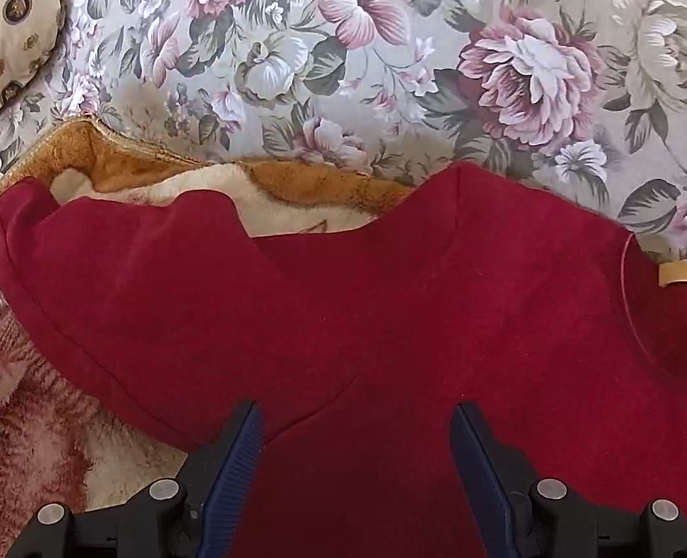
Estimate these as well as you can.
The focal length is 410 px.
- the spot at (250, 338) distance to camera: 15.5 cm
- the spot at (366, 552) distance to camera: 10.6 cm
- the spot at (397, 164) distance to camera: 26.7 cm
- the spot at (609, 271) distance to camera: 18.5 cm
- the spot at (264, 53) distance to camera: 26.1 cm
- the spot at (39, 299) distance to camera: 21.3 cm
